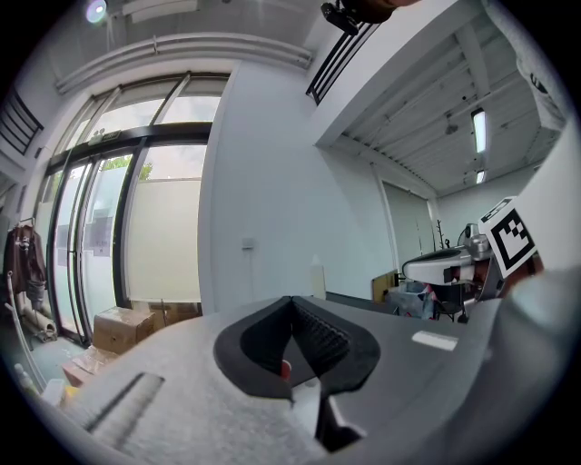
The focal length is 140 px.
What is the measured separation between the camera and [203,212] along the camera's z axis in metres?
0.911

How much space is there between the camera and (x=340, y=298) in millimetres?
704

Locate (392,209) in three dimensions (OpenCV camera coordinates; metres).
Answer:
(1.915, -0.439, 2.189)

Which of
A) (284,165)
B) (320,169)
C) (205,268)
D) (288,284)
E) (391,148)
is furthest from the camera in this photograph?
(391,148)

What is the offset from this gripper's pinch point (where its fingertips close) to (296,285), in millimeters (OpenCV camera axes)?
(45, 384, 977)

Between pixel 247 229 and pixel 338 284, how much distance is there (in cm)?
98.8

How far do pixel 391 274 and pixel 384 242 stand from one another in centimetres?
47.1

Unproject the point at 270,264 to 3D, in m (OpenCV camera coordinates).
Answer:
(-0.155, 0.249, 1.041)

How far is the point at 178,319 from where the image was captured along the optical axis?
99.4cm

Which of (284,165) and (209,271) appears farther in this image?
(284,165)

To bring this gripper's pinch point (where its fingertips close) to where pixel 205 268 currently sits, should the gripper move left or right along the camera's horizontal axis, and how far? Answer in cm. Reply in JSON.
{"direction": "left", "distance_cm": 59.5}

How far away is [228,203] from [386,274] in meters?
2.001

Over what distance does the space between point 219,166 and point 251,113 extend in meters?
0.820

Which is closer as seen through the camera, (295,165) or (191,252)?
(191,252)

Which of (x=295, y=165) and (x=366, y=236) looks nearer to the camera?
(x=295, y=165)

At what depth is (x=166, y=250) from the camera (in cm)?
101.2

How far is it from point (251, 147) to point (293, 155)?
0.433 metres

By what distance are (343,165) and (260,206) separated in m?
1.270

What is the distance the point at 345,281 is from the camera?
1295 mm

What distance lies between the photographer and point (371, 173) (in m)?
1.902

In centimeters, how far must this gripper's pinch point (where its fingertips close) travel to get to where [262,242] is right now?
96.7

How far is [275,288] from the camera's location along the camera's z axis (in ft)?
3.345

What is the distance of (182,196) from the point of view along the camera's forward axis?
3.735 ft

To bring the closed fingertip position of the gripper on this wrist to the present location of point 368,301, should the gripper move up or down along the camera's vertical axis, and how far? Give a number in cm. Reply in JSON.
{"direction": "down", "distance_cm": 28.8}

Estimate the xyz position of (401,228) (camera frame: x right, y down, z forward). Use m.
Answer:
(2.161, -0.085, 2.220)

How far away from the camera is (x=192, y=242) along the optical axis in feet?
3.647

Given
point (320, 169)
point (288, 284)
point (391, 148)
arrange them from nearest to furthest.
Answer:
point (288, 284)
point (320, 169)
point (391, 148)
